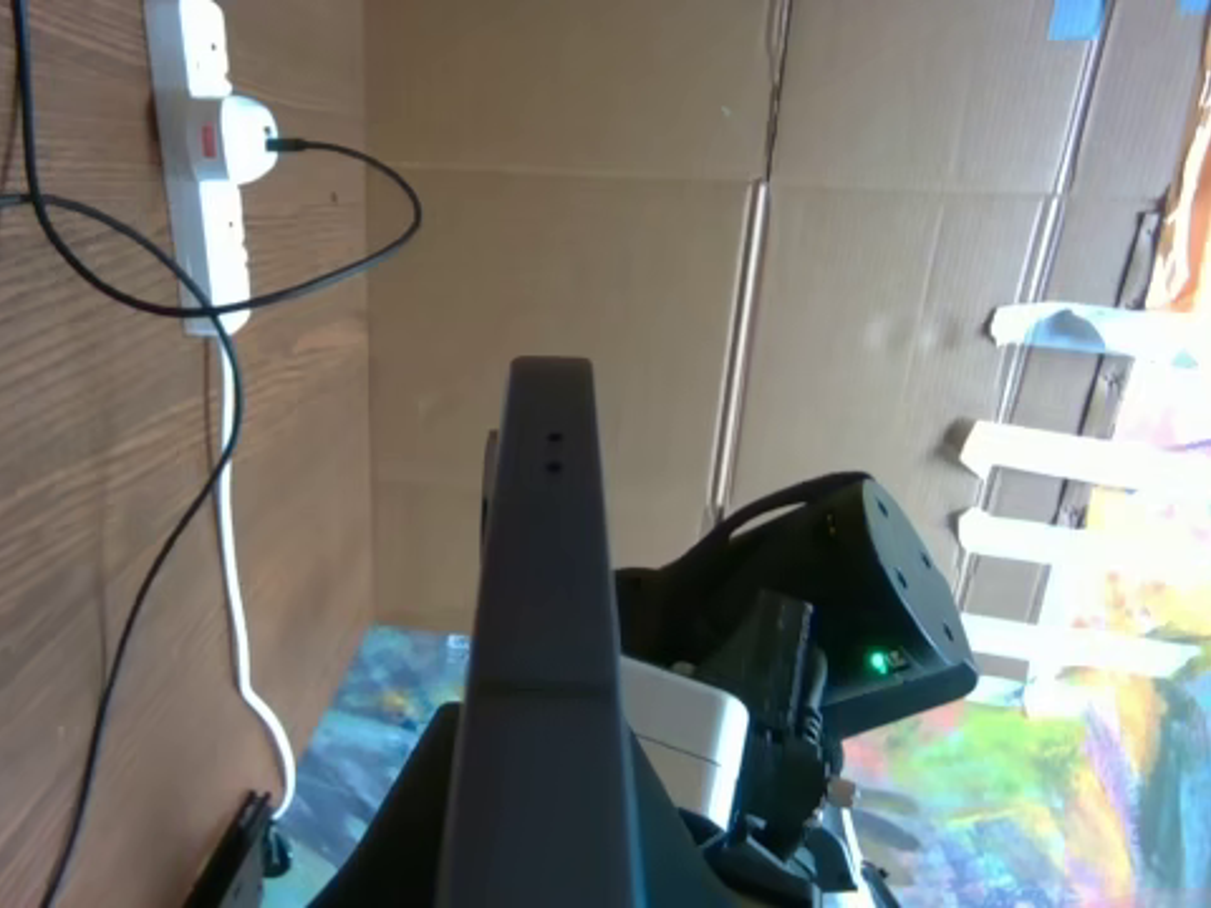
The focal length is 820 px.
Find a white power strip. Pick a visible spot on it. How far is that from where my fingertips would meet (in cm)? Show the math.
Where the fingertips would meet: at (493, 746), depth: about 9.5 cm
White power strip: at (215, 124), depth: about 48.5 cm
Ahead = object depth - fingertip depth = 48.5 - 9.5 = 39.0 cm
Right of the fingertips: about -16.9 cm
Down from the fingertips: about -23.0 cm
Straight-line distance = sqrt(ahead^2 + right^2 + down^2) = sqrt(39.0^2 + (-16.9)^2 + (-23.0)^2) = 48.3 cm
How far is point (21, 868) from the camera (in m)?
0.42
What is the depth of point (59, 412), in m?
0.43
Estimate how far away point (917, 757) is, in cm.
107.1
